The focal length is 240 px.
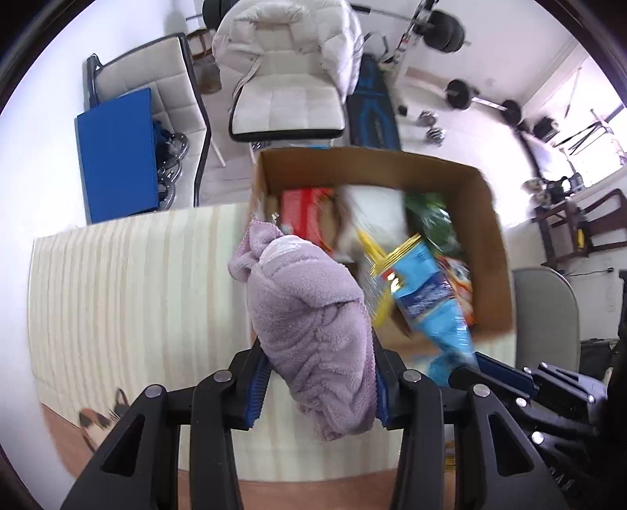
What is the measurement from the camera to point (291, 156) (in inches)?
10.64

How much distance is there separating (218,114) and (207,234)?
1.308 m

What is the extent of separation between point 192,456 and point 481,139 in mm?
2160

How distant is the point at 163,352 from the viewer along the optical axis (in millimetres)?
301

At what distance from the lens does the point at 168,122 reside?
0.636 m

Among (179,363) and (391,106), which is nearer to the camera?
(179,363)

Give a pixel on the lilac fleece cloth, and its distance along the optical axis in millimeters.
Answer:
(313,337), 91 millimeters

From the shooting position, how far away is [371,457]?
11.56 inches

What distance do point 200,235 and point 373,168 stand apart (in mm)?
273

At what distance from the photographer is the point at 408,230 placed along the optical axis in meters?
0.353

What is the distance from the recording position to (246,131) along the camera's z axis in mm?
725

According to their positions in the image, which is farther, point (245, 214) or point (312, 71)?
point (312, 71)

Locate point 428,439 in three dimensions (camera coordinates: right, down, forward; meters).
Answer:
(0.031, 0.048, 0.048)

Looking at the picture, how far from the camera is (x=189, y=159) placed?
2.251 feet

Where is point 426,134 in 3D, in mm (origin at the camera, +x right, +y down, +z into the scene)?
(705, -838, 1241)

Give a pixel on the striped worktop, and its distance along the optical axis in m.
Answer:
(129, 282), 0.315 m

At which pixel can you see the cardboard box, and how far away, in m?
[497,243], 0.270 m

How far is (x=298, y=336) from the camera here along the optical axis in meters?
0.092

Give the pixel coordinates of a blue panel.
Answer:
(117, 153)

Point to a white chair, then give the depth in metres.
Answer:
(286,102), 0.759 metres

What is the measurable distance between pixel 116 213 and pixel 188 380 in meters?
0.637

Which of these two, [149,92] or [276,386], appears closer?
[276,386]
